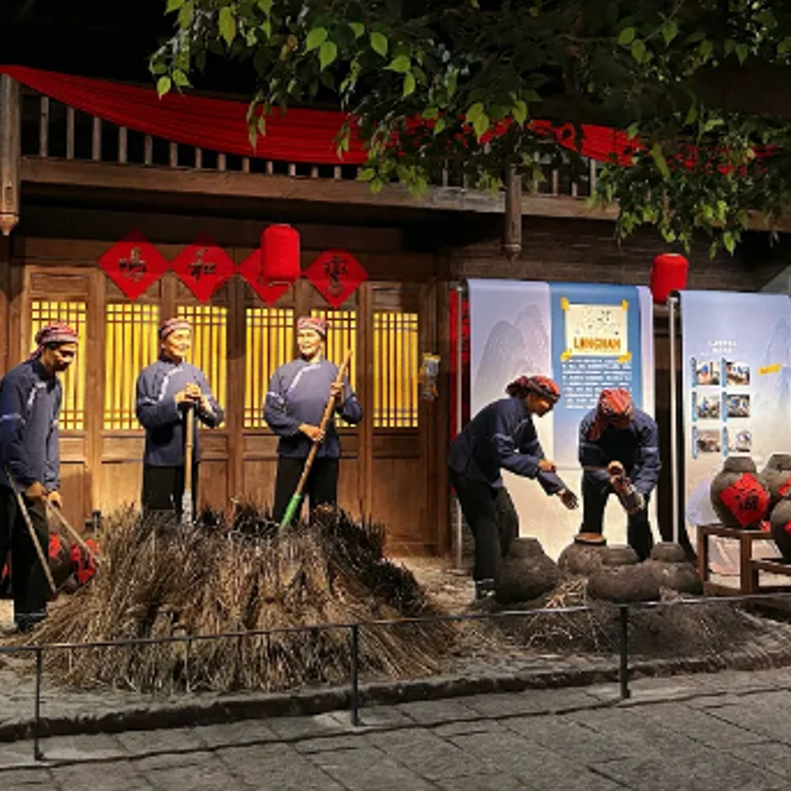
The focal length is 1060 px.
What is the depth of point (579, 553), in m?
6.28
